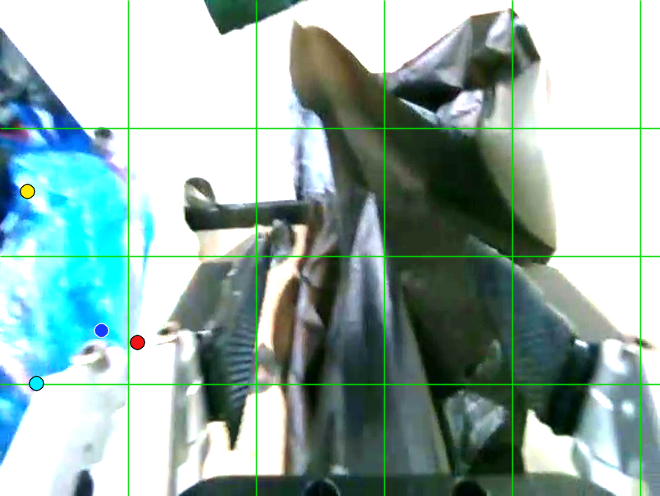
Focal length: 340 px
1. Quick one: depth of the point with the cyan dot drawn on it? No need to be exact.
0.45 m.
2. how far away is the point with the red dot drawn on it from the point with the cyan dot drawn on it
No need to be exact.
0.12 m.
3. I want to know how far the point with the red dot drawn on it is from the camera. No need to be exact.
0.49 m.
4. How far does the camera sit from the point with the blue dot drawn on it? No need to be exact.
0.46 m.
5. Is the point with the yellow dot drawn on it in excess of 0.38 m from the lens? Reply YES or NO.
YES.
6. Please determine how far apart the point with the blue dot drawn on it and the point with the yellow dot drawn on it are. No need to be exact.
0.21 m.
